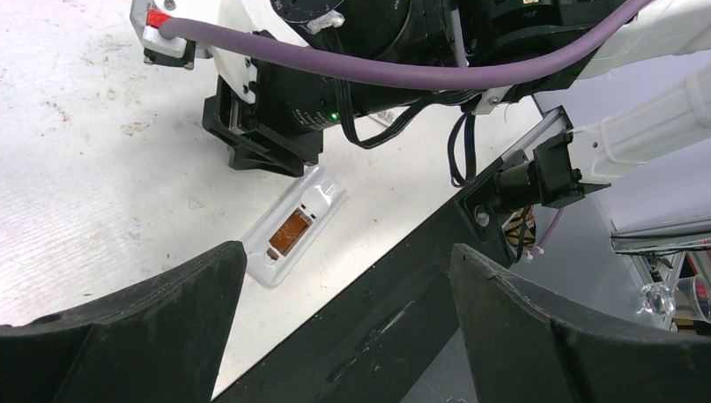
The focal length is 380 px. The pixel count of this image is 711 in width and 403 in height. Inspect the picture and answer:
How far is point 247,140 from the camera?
26.3cm

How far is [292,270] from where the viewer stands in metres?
0.371

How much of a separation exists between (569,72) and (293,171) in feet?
0.678

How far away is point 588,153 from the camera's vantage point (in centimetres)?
43.1

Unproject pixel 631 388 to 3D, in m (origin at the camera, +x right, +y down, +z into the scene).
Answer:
(0.039, 0.026, 0.052)

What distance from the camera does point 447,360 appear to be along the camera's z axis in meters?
0.448

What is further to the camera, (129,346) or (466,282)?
(466,282)

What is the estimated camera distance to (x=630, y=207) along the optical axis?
75.1cm

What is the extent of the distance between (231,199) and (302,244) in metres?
0.078

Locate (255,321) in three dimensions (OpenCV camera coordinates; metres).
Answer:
(-0.090, 0.107, 0.340)

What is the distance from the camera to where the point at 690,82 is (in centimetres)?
33.2

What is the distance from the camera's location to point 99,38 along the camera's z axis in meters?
0.325

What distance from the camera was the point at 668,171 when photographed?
68.4 cm

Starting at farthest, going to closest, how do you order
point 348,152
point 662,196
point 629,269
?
point 629,269 > point 662,196 > point 348,152

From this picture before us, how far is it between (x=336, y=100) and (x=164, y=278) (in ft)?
0.561

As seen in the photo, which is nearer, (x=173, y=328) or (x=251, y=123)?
(x=173, y=328)

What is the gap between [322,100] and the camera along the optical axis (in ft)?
0.823

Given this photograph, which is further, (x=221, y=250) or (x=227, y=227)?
(x=227, y=227)

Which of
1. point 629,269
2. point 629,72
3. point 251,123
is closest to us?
point 251,123

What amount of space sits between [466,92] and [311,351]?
0.274 m

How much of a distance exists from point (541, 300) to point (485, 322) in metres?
0.023

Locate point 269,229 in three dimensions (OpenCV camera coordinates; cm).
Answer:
(-7.8, 2.6, 34.7)

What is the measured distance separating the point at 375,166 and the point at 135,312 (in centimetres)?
39.3
